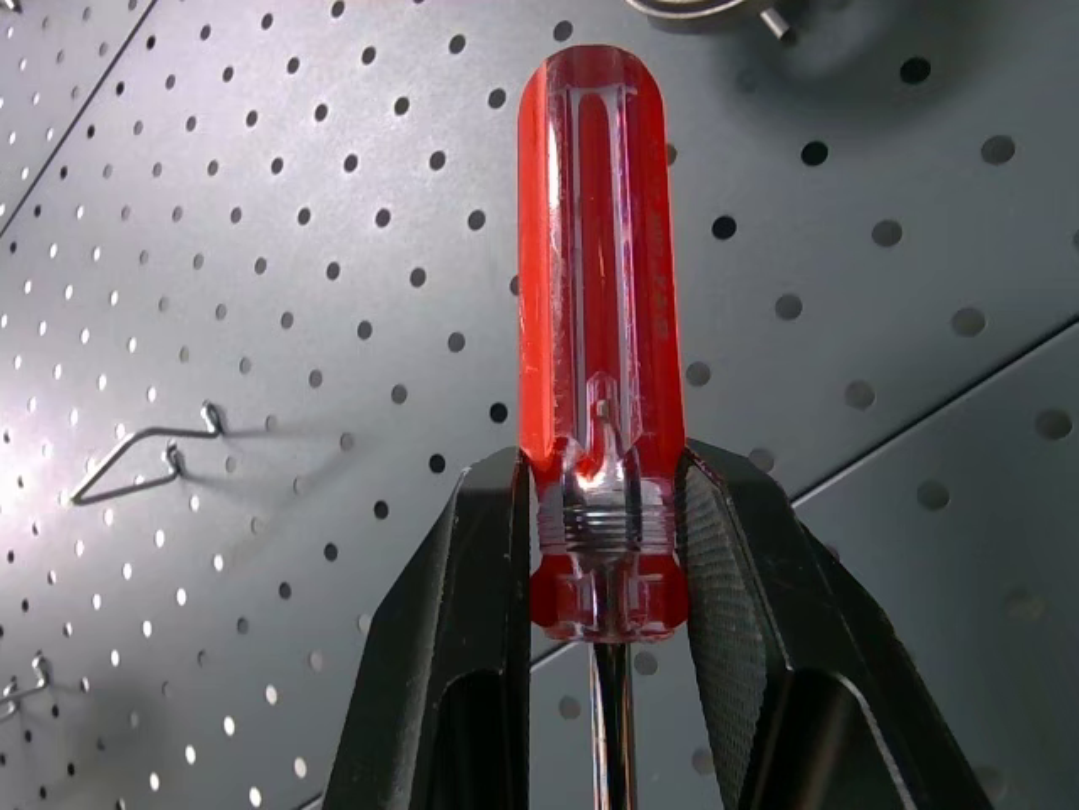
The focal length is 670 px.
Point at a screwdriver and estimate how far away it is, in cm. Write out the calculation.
Location: (601, 372)
Opposite edges: (519, 428), (683, 426)
Span in pixels = sqrt((683 - 519)^2 + (428 - 426)^2) = 164 px
True span ≈ 2.5 cm
Distance = focal length * true span / span in pixels = 670 * 2.5 / 164 = 10.2 cm
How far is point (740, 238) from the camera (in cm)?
15.5
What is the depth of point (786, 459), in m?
0.147
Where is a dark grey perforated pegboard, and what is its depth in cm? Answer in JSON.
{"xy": [272, 235], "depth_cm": 22.8}
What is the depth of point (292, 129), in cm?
22.6
